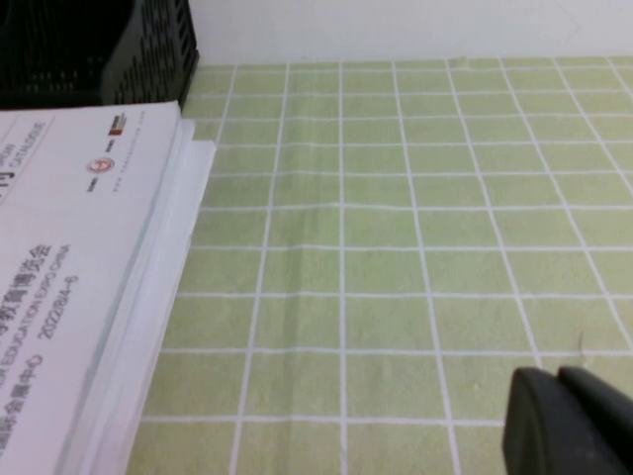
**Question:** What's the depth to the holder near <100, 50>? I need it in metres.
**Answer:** 0.517

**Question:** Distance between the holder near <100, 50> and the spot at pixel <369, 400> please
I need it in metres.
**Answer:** 0.396

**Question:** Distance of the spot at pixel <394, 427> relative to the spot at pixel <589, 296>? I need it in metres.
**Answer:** 0.136

